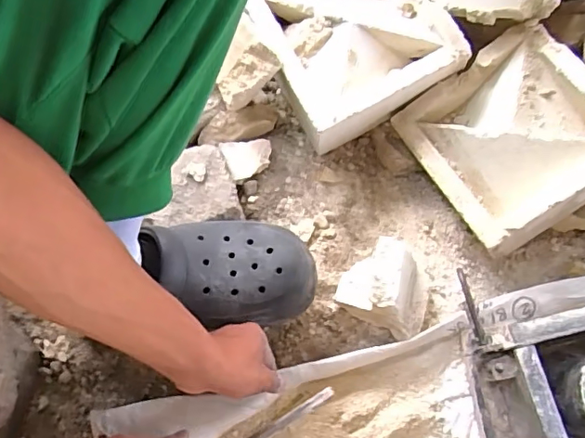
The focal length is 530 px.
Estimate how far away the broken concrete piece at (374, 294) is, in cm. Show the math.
Edge pixels: (340, 277), (423, 323)
Actual size ≈ 10.4 cm
Size in pixels = √((423 − 340)² + (323 − 277)²) = 95 px
Distance from the camera = focal length × actual size ÷ size in pixels = 530 × 10.4 ÷ 95 = 58.0 cm
